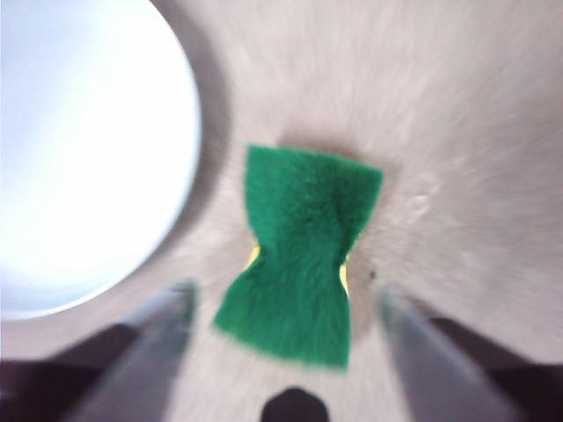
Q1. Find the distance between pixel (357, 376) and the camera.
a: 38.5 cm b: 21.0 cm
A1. b

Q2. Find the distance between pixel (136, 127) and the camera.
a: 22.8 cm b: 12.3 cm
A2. a

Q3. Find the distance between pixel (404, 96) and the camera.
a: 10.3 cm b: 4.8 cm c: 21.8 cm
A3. c

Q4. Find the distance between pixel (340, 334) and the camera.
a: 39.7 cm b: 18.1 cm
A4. b

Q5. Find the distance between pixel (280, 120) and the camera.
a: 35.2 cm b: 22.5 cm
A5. b

